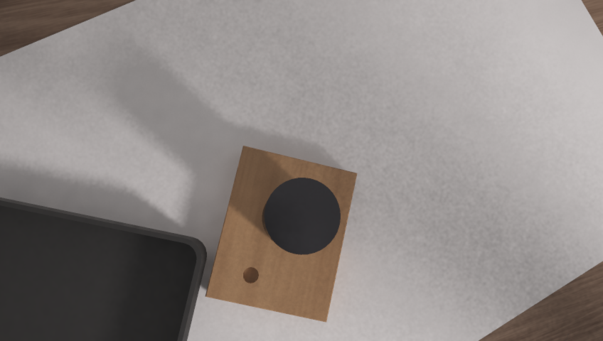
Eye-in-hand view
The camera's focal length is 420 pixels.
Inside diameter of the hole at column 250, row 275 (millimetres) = 8
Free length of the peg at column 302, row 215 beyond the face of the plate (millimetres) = 46
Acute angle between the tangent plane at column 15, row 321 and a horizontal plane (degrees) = 0
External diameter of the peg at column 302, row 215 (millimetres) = 30
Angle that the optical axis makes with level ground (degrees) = 80
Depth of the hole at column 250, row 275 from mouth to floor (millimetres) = 4
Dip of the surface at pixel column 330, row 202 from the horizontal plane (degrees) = 0
